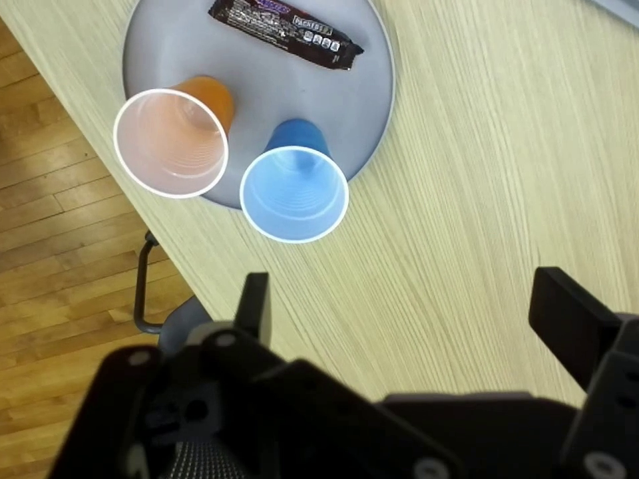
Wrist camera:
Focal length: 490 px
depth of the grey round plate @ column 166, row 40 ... 46.3 cm.
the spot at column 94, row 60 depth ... 47.6 cm.
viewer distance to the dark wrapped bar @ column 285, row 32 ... 44.8 cm.
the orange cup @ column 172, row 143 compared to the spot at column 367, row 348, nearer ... The orange cup @ column 172, row 143.
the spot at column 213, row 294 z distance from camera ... 59.8 cm.
